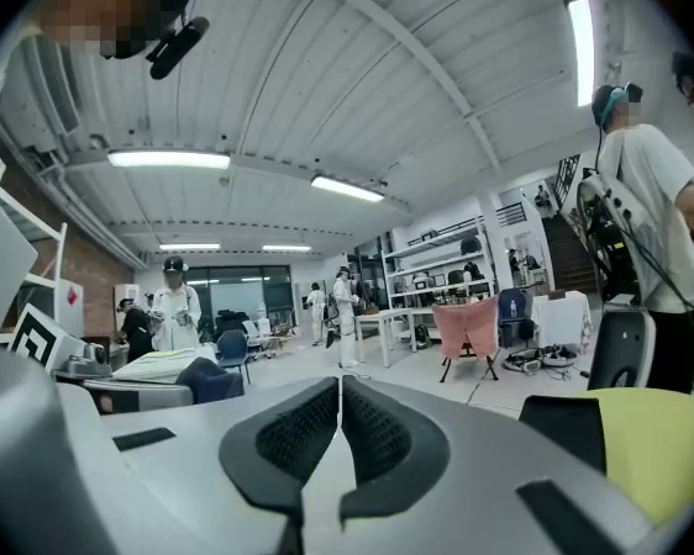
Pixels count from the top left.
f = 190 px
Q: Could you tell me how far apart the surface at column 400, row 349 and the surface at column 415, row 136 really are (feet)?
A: 11.2ft
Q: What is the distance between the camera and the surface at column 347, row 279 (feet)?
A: 10.2ft
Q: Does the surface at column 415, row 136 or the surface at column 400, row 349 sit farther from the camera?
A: the surface at column 400, row 349
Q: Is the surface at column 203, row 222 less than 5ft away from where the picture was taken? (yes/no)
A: no
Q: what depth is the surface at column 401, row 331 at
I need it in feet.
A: 13.4ft
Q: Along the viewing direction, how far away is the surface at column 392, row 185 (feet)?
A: 10.6ft
